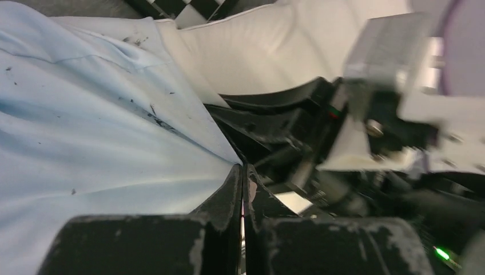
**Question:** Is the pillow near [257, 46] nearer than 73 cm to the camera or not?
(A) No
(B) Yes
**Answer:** (B) Yes

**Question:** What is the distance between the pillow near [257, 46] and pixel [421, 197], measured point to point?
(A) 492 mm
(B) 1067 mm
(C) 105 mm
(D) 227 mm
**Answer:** (D) 227 mm

